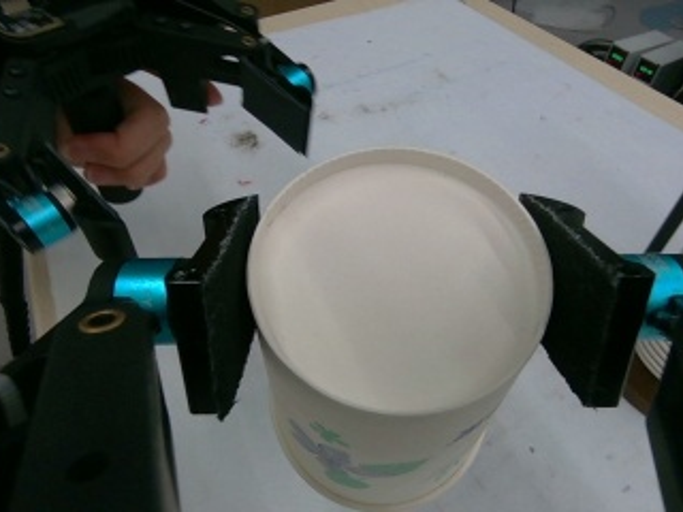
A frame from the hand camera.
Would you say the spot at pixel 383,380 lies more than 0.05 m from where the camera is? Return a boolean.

true

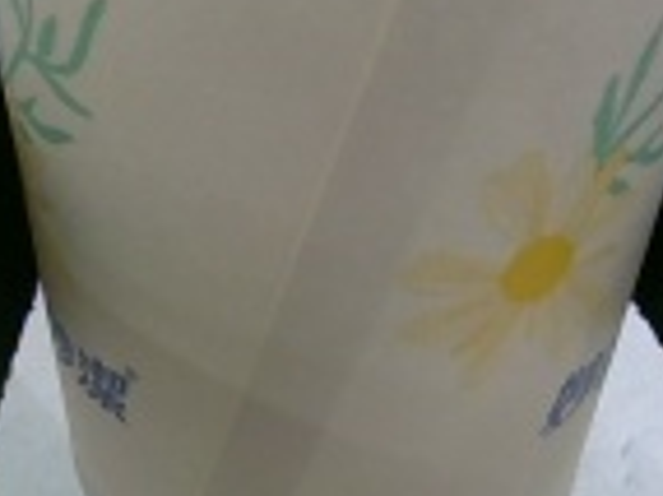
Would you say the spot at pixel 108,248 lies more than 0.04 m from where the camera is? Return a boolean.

true

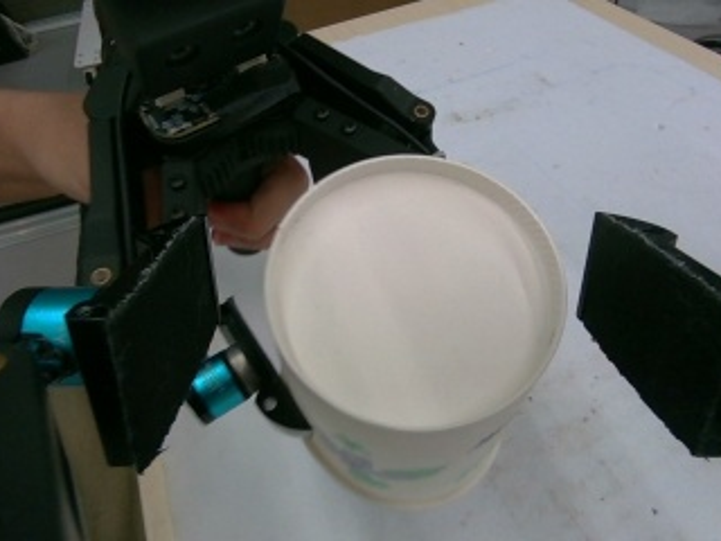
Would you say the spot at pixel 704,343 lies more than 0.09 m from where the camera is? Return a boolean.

false

